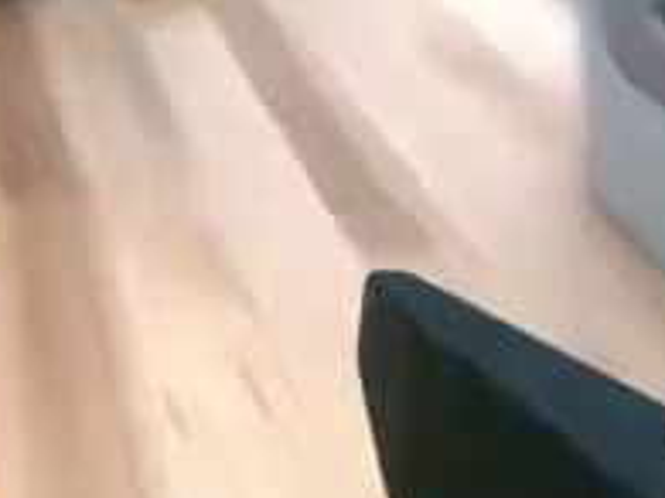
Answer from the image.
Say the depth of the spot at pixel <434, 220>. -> 0.455 m
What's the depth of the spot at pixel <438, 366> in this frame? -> 0.095 m
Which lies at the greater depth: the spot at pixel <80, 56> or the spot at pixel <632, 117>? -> the spot at pixel <80, 56>
